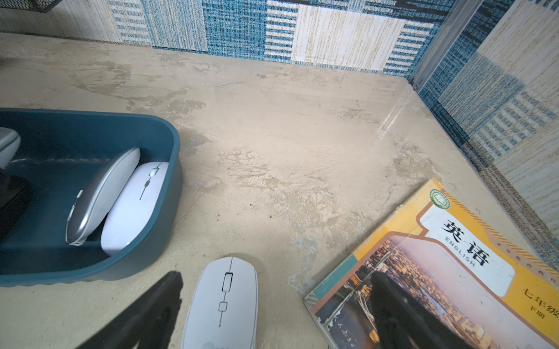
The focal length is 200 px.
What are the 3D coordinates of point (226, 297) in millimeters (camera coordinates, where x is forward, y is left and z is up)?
(171, 44, -101)

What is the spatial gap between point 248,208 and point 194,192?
0.073 metres

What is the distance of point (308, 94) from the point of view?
0.416 metres

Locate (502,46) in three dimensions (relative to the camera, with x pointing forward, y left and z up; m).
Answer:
(0.370, -0.427, 0.223)

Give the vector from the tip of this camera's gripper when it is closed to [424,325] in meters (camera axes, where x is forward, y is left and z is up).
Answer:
(-0.032, -0.047, 0.005)

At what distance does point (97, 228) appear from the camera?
21.3 centimetres

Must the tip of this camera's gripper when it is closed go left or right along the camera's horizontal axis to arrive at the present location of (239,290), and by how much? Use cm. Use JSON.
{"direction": "left", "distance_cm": 3.4}

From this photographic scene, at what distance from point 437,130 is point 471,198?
153 millimetres

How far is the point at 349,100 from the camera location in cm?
42.2

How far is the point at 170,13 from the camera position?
0.441 metres

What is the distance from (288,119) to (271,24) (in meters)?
0.255

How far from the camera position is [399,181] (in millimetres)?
305

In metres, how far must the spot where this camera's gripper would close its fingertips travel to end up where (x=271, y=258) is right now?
0.129

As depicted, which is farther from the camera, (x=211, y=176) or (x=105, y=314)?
(x=211, y=176)

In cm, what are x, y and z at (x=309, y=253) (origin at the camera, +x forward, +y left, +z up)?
(22.7, -3.8, -8.6)

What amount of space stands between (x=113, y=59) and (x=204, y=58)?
0.183 m

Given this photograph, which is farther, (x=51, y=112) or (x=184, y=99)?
(x=184, y=99)

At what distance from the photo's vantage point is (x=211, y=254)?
0.214 metres

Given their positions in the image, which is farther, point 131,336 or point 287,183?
point 287,183

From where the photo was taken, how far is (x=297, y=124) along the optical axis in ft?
1.172

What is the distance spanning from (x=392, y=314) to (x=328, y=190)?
0.673 ft

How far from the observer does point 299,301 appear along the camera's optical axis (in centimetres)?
19.8

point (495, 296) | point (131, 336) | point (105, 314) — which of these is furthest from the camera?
point (495, 296)

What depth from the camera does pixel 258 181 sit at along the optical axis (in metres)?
0.275

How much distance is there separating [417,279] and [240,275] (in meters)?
0.187

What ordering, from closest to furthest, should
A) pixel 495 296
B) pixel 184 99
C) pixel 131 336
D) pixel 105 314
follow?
pixel 131 336 → pixel 105 314 → pixel 495 296 → pixel 184 99

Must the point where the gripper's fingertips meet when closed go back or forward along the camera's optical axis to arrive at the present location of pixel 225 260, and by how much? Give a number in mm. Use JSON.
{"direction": "forward", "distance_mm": 103}
